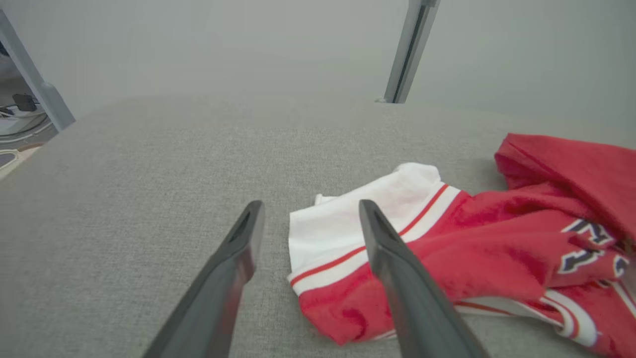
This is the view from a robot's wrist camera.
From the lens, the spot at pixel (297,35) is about 59.5 centimetres away.
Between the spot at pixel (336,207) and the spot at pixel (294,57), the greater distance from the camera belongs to the spot at pixel (294,57).
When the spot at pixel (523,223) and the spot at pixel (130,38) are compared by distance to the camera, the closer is the spot at pixel (523,223).
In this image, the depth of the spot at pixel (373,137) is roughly 29.5 centimetres.
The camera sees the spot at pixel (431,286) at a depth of 6.6 centimetres.
